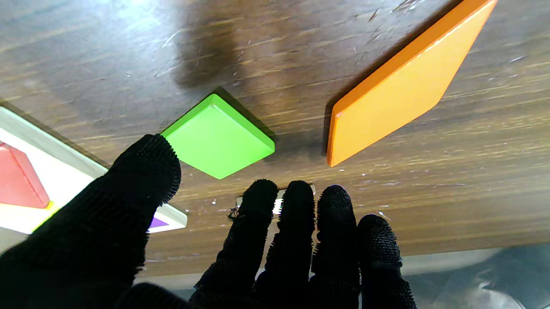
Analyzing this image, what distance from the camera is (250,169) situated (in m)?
0.170

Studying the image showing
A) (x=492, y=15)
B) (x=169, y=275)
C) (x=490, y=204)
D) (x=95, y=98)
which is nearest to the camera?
(x=492, y=15)

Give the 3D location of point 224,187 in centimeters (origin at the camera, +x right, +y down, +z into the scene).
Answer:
(-3.6, 1.9, 19.1)

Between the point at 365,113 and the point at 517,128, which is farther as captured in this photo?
the point at 517,128

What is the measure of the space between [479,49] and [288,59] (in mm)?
83

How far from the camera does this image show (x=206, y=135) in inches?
4.98

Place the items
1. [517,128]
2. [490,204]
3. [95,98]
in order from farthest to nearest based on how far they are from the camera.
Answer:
[490,204]
[517,128]
[95,98]

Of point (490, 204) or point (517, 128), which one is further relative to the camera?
point (490, 204)

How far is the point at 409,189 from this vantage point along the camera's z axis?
0.206 meters

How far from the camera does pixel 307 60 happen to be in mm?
101

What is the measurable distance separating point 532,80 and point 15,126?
0.854 ft

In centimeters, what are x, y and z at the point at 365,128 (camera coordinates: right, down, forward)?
(5.2, -1.9, 12.6)

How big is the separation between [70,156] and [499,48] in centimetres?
22.6

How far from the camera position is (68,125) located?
0.416ft

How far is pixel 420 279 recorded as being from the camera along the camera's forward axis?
435 millimetres

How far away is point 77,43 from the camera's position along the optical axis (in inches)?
3.53

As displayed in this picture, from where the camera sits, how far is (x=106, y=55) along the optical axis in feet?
0.310

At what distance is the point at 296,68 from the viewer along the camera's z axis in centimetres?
10.4

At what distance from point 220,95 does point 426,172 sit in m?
0.166

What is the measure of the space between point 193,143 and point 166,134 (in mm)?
15

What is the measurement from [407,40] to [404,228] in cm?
26.3

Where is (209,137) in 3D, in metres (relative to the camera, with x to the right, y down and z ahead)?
(-0.032, -0.015, 0.127)

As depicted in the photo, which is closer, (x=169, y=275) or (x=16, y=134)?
(x=16, y=134)
